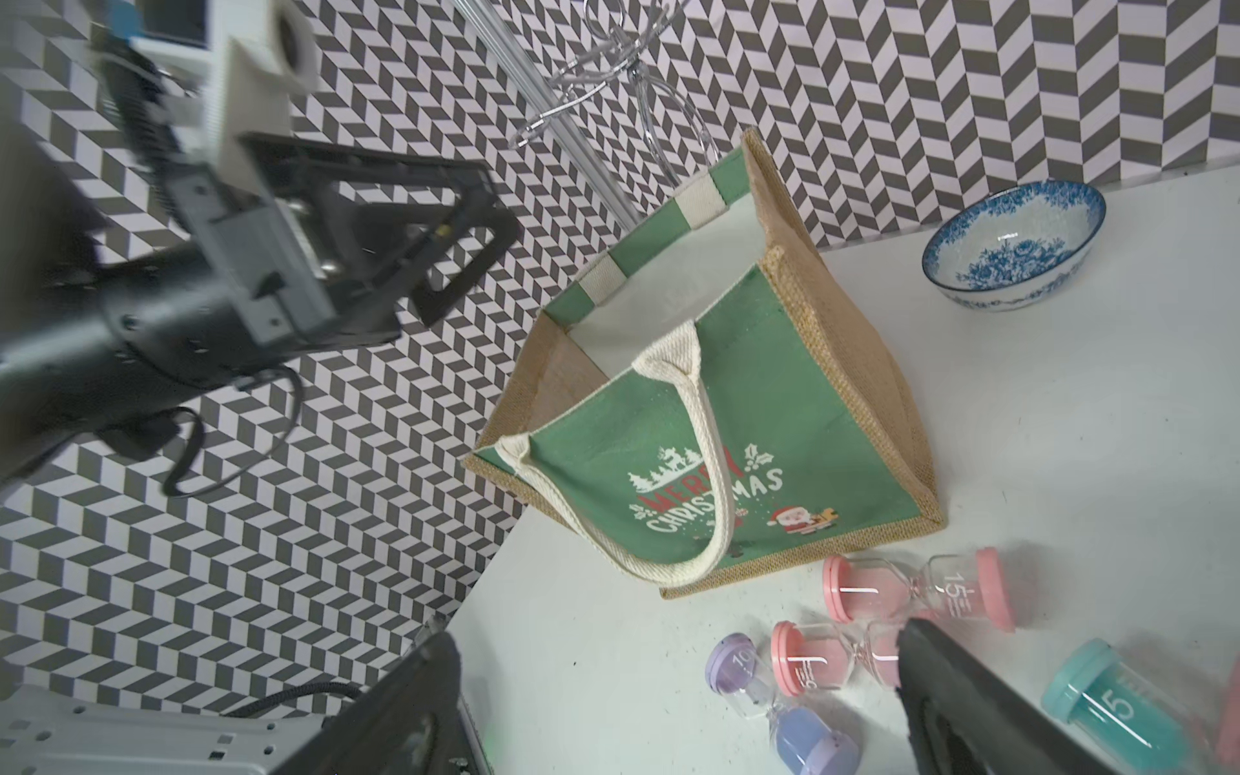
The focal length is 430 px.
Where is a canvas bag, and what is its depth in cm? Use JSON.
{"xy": [704, 364], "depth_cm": 22.5}
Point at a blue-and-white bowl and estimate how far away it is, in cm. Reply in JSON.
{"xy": [1005, 254], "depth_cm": 40.7}
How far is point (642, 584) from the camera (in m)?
0.455
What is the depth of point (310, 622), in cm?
61.3
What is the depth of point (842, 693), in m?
0.288
